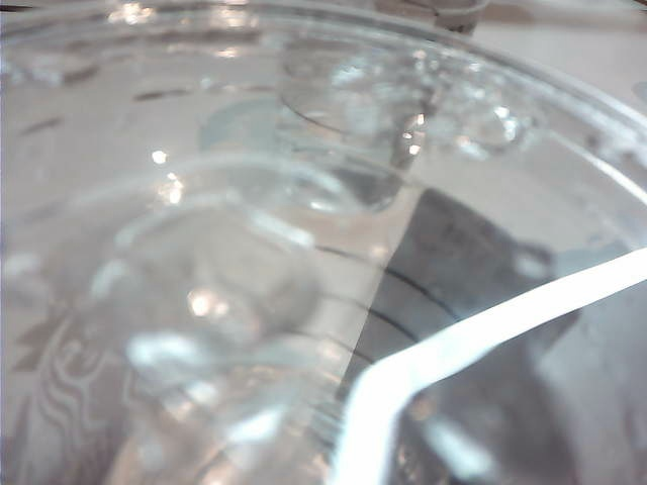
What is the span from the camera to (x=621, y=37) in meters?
0.62

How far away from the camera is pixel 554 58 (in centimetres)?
48.5

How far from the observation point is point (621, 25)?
0.68 meters

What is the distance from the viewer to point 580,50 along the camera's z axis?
1.739 ft

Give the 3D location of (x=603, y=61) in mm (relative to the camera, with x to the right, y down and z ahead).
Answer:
(302, -204, 514)

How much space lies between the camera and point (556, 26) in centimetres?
59.4

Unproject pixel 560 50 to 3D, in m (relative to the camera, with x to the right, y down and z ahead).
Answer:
(0.255, -0.216, 0.514)

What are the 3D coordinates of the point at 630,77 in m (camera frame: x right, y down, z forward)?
(0.315, -0.176, 0.486)

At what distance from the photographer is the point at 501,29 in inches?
20.96

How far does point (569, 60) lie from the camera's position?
490 millimetres

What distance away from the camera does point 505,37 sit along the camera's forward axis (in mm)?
509

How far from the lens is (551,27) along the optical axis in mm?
584
